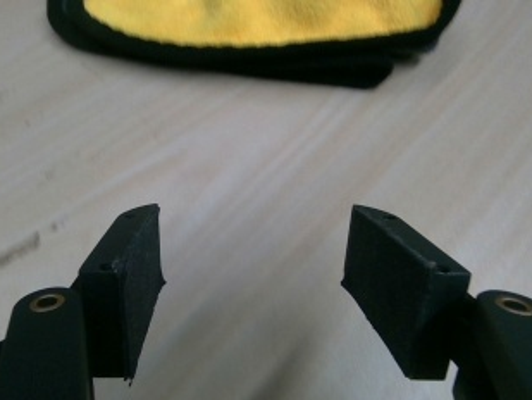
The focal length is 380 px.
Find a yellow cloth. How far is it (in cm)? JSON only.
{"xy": [238, 23], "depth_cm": 19.0}
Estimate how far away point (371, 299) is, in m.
0.089
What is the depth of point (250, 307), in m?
0.127
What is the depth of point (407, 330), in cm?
7.5
